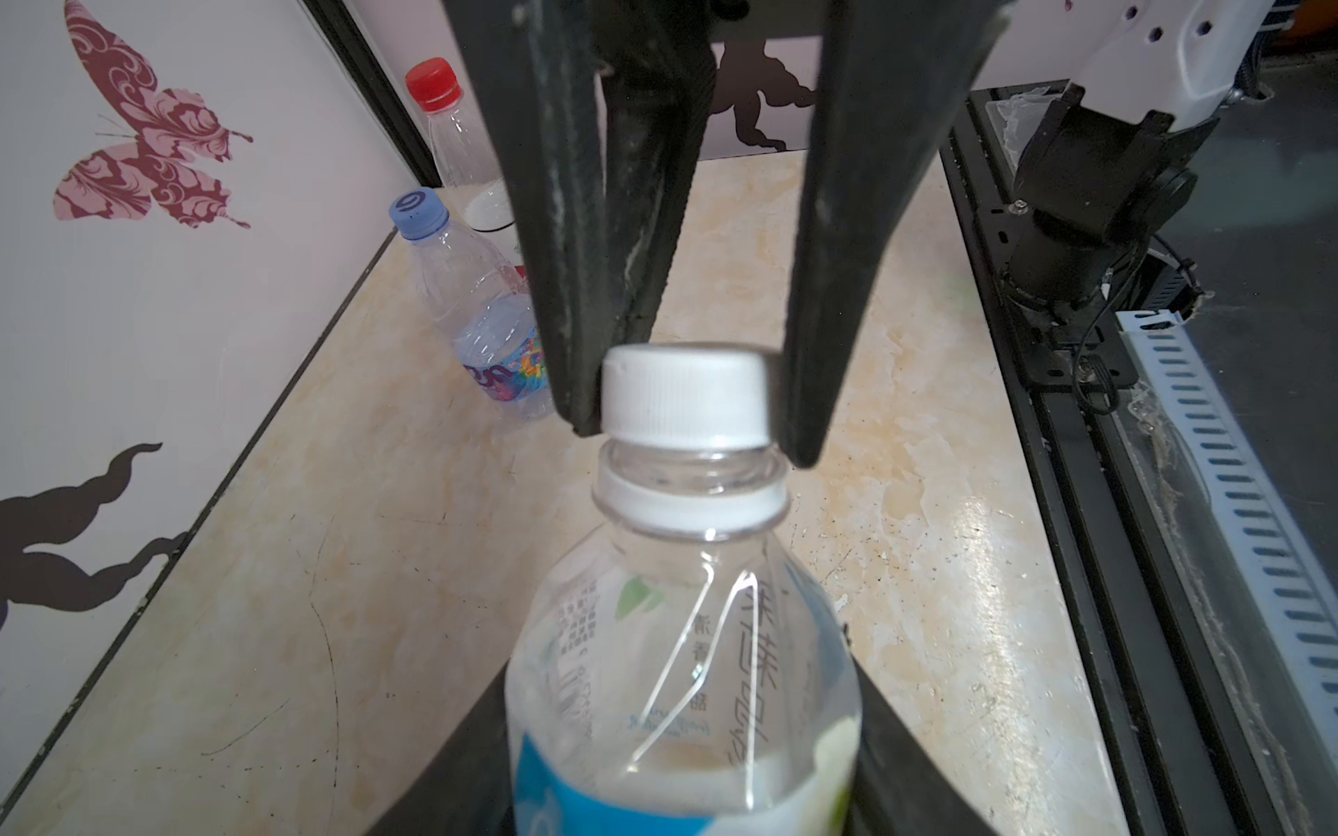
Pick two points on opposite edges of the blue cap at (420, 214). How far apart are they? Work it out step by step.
Real span ~ 3.2 cm
Endpoints: (395, 227), (442, 203)
Apparent span = sqrt((442 - 395)**2 + (227 - 203)**2) = 53 px
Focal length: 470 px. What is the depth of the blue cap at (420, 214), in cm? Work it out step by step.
Depth = focal length * real span / apparent span = 470 * 3.2 / 53 = 28.4 cm
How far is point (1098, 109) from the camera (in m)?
0.28
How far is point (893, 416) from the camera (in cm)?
36.7
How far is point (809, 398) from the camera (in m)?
0.06
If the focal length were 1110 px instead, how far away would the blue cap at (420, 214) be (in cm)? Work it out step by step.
Depth = focal length * real span / apparent span = 1110 * 3.2 / 53 = 67.0 cm
